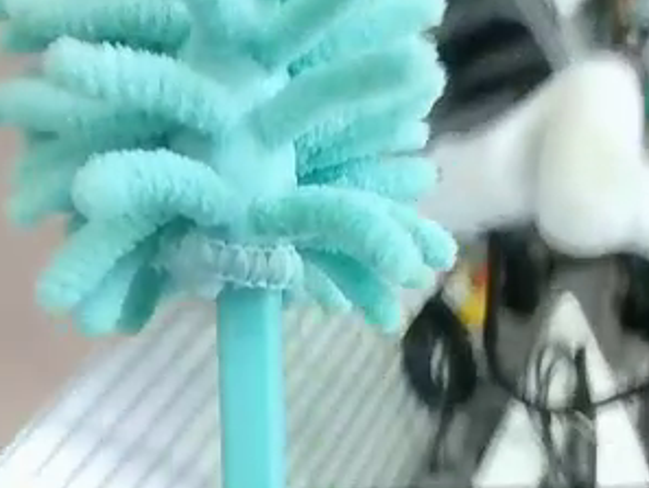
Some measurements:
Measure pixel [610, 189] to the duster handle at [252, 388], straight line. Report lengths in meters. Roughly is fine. roughly 0.74 meters
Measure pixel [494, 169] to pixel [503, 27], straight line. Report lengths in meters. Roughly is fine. roughly 1.28 meters
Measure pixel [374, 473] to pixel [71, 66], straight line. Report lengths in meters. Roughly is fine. roughly 0.95 meters
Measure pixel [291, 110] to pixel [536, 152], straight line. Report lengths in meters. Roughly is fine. roughly 0.81 meters
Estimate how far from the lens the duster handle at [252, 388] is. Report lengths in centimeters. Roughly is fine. Depth: 12 centimeters.
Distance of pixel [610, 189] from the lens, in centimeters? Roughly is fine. Maybe 78 centimeters.
